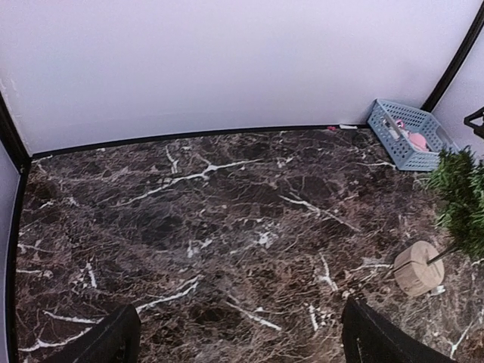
1. What forward advance puts the fingertips level with the tree in millimetres? Digits only.
170
2. Work out how far left or right the tree is from the claw. (in millimetres) Digits only. Count right as positive.
+284
